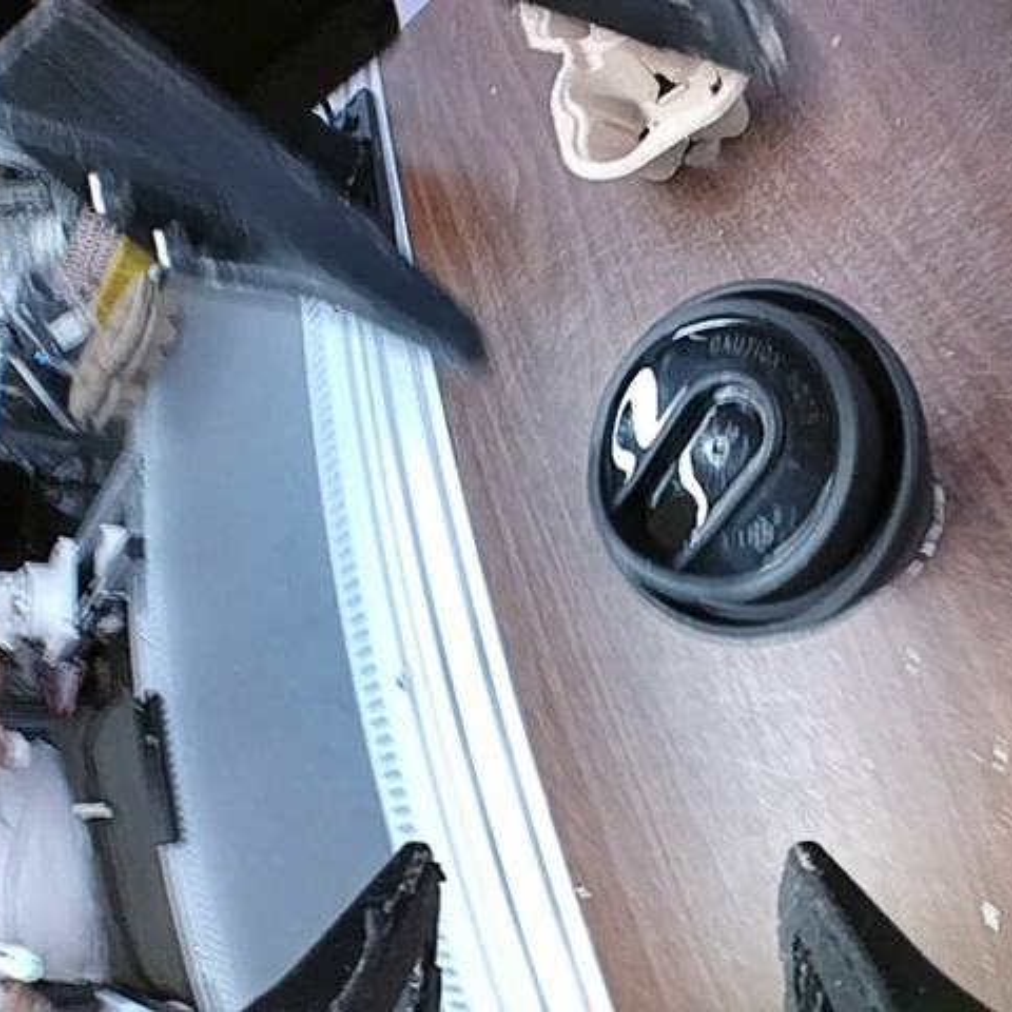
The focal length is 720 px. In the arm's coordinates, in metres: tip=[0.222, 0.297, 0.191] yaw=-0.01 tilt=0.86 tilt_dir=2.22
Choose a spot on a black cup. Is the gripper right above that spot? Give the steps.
Black cup: pixel (764, 490)
Going straight down, the gripper lands at: (898, 736)
Offset right in the image ≈ 0.001 m
Offset up in the image ≈ 0.068 m
Image right, in the arm's axes = (cos(yaw), sin(yaw)) = (cos(-0.01), sin(-0.01)) = (1.000, -0.010)
Image up, in the arm's axes = (-sin(yaw), cos(yaw)) = (0.010, 1.000)
Move = offset right * image right + offset up * image up = 0.001 * (1.000, -0.010) + 0.068 * (0.010, 1.000) = (0.002, 0.068) m
Target = tip + move = (0.222, 0.297) + (0.002, 0.068) = (0.224, 0.365) m
Distance to move = sqrt(0.002^2 + 0.068^2) = 0.068 m
Lined up (within 0.02 m)? 0.068 >= 0.02, so no
